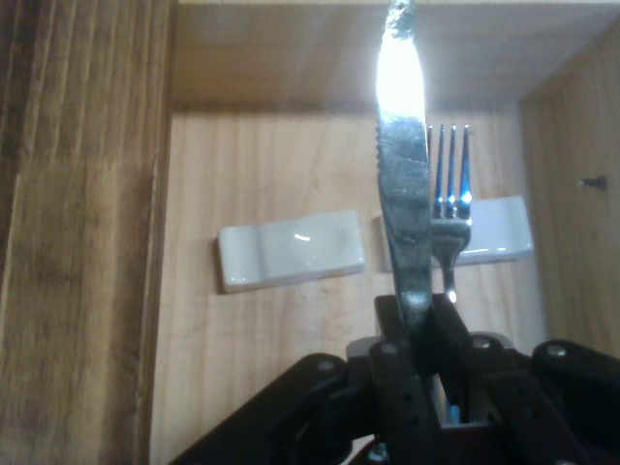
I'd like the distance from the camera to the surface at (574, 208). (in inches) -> 12.1 inches
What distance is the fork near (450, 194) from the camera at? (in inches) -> 12.0 inches
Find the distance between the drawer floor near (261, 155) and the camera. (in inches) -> 13.1 inches
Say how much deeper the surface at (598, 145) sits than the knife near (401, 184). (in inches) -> 4.8 inches
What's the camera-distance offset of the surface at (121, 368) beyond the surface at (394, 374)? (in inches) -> 2.7 inches
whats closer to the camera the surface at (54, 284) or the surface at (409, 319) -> the surface at (409, 319)
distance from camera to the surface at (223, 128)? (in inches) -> 13.2 inches
